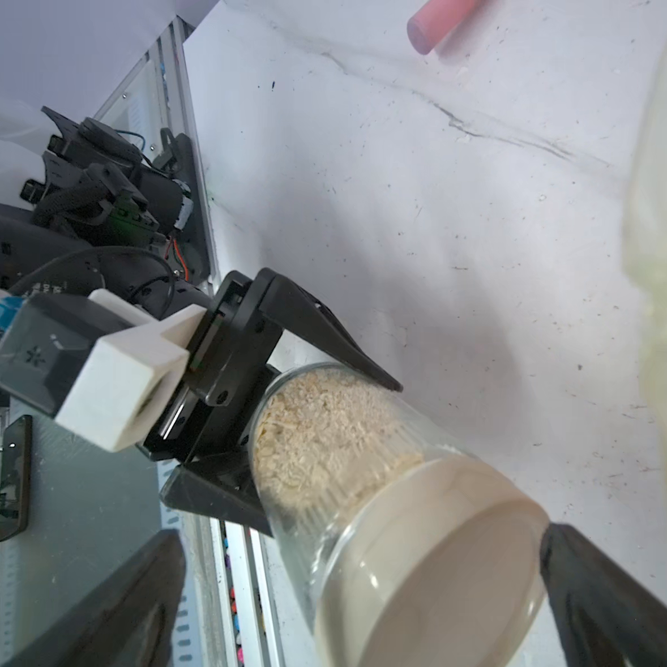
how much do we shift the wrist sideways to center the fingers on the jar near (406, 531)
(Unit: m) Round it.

0.01m to the right

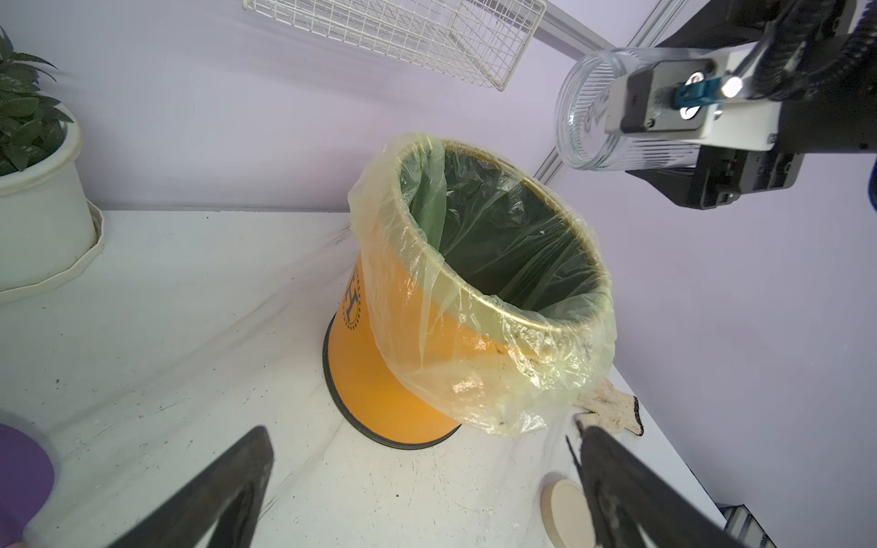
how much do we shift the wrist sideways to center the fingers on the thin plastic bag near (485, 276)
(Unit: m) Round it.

0.08m to the right

